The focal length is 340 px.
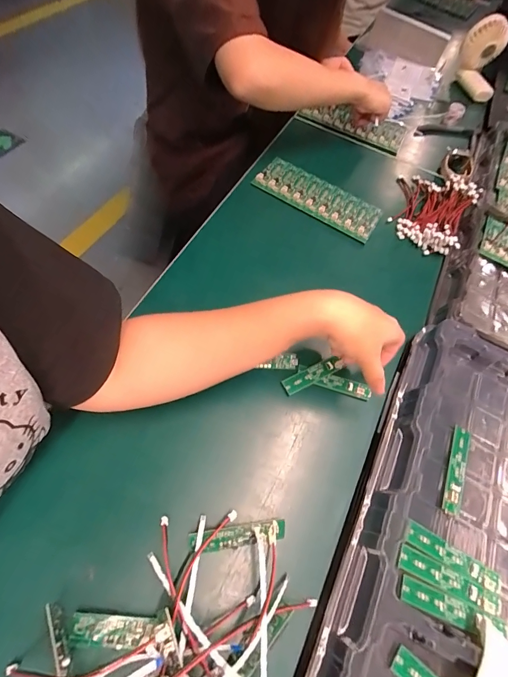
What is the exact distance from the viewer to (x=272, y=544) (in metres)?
0.291

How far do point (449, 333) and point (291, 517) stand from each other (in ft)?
0.835

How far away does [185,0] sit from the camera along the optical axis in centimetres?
45.4

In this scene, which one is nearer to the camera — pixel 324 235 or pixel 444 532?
pixel 444 532

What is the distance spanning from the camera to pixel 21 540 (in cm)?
28.2

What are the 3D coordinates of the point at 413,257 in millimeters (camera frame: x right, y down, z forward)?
(238, -121, 501)

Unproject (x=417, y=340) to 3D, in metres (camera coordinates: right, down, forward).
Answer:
(0.192, 0.003, 0.394)

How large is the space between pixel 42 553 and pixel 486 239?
654 mm

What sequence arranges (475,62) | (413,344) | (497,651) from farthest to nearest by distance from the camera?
(475,62) > (413,344) > (497,651)

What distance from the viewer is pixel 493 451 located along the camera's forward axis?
33.6cm

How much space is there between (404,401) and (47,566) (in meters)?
0.350

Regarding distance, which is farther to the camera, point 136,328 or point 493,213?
point 493,213

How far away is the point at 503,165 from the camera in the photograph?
2.051 feet

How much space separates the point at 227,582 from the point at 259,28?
0.603 meters

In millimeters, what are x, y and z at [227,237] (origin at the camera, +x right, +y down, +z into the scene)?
(-51, -193, 648)

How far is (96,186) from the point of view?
5.913ft

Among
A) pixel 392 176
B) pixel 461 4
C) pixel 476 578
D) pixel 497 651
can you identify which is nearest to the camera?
pixel 497 651

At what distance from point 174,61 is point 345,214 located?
363 millimetres

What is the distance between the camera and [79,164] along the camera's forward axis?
1.769 metres

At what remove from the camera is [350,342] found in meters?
0.291

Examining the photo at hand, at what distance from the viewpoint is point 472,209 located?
0.525m

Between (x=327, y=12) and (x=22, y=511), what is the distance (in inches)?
27.96

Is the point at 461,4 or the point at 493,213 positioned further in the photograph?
the point at 461,4
